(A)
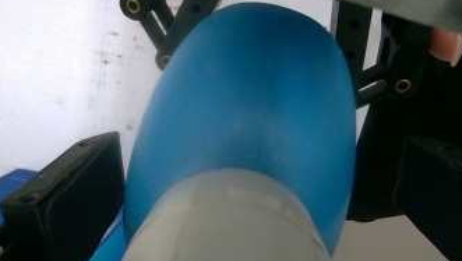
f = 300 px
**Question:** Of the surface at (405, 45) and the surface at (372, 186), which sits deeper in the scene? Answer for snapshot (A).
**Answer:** the surface at (372, 186)

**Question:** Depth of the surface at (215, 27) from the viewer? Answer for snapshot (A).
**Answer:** 0.077 meters

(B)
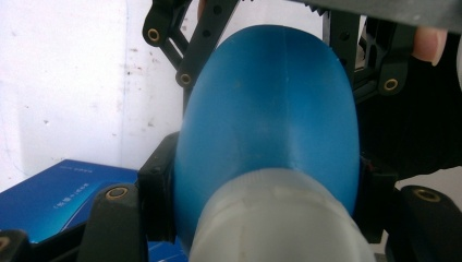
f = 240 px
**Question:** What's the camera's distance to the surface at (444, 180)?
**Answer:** 0.408 meters

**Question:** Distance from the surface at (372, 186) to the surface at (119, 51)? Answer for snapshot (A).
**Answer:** 0.384 meters

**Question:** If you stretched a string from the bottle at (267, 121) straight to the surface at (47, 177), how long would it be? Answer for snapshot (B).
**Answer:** 0.356 meters

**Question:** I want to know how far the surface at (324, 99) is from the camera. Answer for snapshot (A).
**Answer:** 0.073 meters

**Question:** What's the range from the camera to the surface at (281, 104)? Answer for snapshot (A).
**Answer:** 0.063 meters

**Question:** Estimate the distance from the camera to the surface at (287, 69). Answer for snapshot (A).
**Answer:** 0.072 meters

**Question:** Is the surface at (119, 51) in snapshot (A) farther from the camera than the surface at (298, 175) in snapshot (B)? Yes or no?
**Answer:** yes

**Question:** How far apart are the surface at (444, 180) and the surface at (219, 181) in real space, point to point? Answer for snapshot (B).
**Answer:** 0.512 meters

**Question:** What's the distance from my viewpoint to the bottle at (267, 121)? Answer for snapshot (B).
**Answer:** 0.064 meters

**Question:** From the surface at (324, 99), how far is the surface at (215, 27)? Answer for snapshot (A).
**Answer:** 0.033 meters

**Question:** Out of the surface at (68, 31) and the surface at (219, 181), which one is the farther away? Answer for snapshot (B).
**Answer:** the surface at (68, 31)

